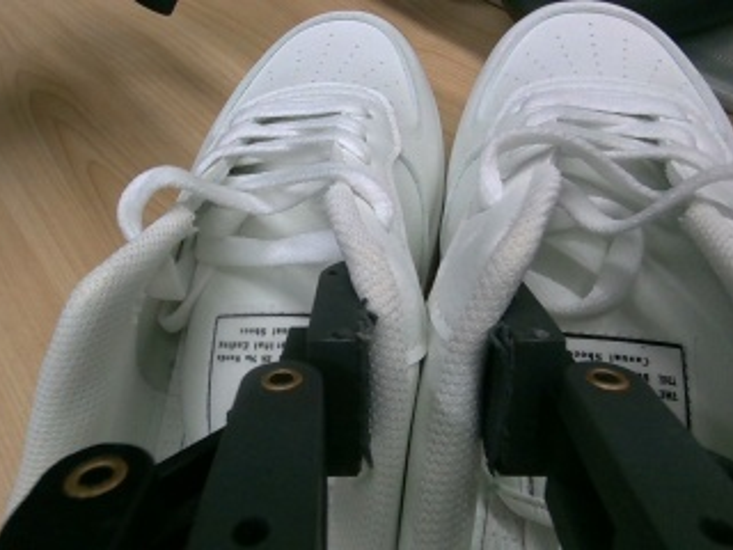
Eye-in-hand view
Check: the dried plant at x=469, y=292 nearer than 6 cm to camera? Dried plant not found.
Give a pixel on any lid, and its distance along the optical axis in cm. Lid not found.
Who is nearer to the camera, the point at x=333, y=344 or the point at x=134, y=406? The point at x=333, y=344.
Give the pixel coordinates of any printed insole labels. x=243, y=349
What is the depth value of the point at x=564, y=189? 12.4 cm.
